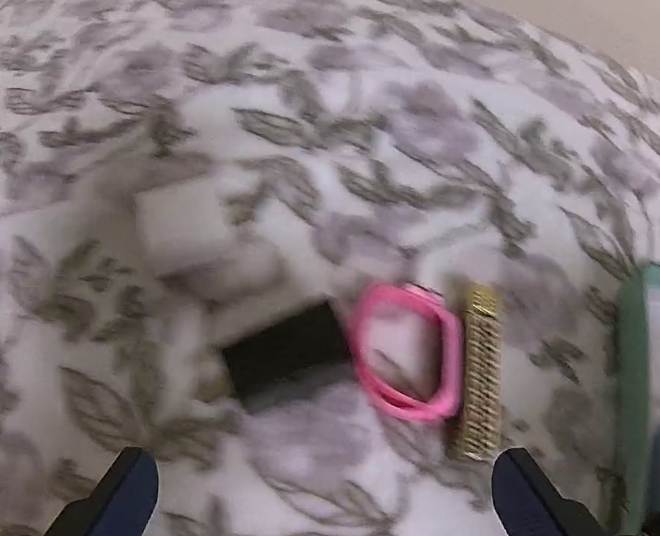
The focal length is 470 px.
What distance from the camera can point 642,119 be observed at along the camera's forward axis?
316 mm

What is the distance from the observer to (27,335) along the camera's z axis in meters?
0.21

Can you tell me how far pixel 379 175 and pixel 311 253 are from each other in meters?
0.06

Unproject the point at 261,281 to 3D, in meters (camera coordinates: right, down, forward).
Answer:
(-0.034, 0.007, 0.229)

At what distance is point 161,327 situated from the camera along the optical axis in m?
0.21

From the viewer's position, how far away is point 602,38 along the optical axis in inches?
13.76

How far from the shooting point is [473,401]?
0.19 metres

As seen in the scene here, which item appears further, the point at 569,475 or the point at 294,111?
the point at 294,111

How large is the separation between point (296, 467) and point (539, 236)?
0.18m

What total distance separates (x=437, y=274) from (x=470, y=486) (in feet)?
0.35

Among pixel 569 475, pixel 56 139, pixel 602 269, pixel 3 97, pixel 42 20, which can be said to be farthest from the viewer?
pixel 42 20

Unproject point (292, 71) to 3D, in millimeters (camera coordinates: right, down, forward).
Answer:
(-25, -137, 301)

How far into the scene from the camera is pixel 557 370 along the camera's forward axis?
21.6cm

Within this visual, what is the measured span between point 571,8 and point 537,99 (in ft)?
0.48

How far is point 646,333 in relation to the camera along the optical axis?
7.69 inches

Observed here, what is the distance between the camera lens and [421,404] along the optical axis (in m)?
0.19

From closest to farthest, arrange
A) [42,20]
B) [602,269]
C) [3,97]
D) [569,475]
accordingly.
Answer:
[569,475], [602,269], [3,97], [42,20]

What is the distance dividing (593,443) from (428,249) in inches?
5.34

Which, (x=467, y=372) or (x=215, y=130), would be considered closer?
(x=467, y=372)

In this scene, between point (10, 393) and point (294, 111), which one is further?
point (294, 111)

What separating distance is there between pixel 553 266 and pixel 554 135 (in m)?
0.11

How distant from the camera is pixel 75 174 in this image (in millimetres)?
257

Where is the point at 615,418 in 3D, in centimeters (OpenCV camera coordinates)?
(15.3, 7.5, 20.5)
